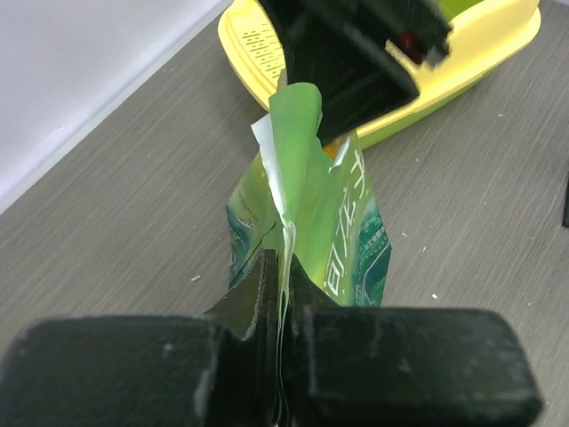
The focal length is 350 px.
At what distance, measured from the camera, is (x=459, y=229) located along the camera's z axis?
0.407m

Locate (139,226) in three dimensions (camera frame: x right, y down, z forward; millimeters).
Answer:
(-187, 14, 445)

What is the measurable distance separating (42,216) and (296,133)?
1.521ft

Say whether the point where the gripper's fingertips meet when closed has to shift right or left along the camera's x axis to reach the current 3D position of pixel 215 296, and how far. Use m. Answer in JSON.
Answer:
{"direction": "left", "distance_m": 0.077}

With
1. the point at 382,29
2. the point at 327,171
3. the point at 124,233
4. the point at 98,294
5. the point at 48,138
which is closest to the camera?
the point at 382,29

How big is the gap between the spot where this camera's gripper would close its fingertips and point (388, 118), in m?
0.280

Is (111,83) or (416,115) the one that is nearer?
(416,115)

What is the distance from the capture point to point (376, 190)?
43.6cm

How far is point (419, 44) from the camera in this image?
139 mm

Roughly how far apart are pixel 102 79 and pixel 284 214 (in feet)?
1.749

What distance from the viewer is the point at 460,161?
44.2cm

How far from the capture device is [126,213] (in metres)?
0.454

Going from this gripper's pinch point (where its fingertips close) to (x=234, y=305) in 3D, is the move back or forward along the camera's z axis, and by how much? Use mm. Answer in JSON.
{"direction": "back", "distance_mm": 62}

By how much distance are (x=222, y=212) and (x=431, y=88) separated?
0.282 meters

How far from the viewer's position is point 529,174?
0.426m

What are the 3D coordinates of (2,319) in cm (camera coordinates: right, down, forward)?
(-33.7, 12.4, 41.1)

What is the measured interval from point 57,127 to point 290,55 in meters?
0.501

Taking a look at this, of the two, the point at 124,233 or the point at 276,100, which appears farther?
the point at 124,233

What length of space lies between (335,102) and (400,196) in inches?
11.10

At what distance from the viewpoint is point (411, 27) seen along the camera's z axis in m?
0.132

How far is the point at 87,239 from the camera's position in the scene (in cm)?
44.4

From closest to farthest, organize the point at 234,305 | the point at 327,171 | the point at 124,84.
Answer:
the point at 234,305, the point at 327,171, the point at 124,84

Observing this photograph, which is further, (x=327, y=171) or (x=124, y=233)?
(x=124, y=233)

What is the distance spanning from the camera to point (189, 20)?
58.7 centimetres

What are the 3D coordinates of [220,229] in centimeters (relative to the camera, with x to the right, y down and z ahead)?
(-8.1, 1.7, 43.4)

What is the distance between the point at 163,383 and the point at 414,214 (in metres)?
0.422

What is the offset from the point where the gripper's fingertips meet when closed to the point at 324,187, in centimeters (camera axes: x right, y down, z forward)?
(2.4, -3.3, 3.1)
